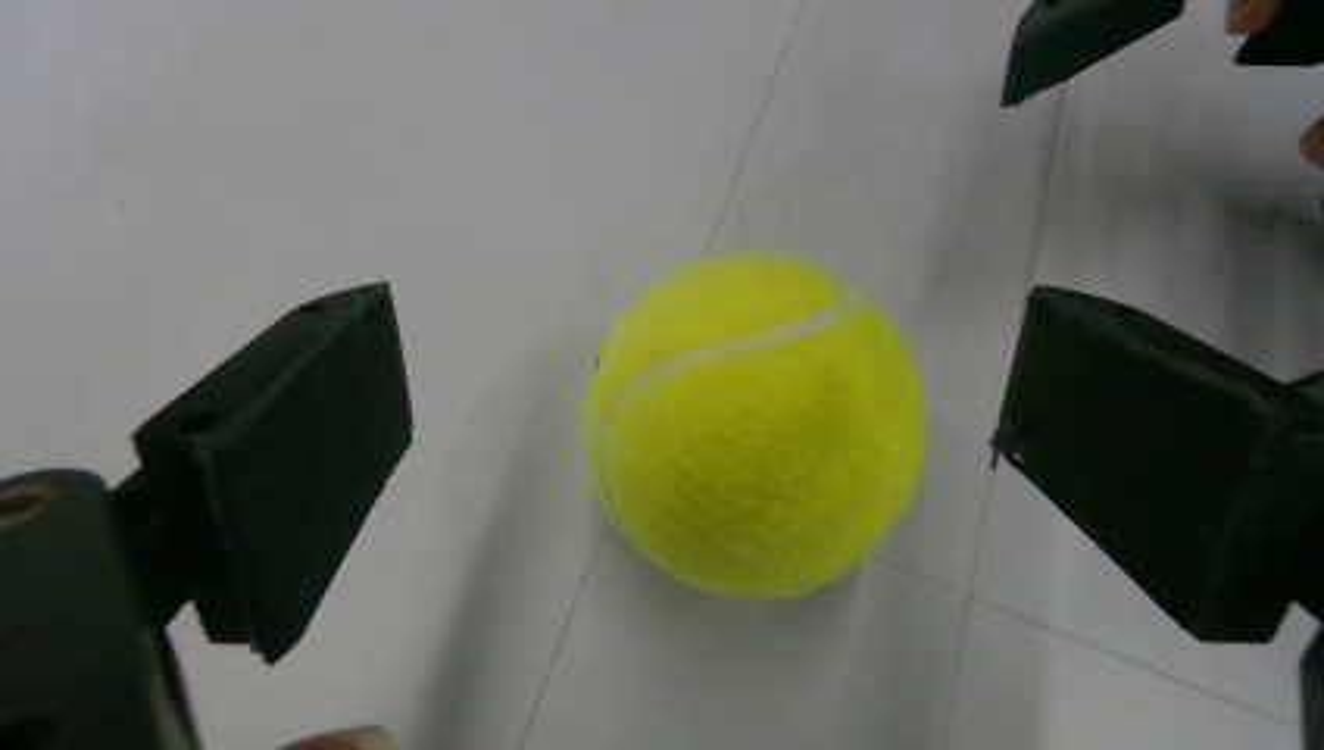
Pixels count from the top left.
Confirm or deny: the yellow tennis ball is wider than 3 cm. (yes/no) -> Yes
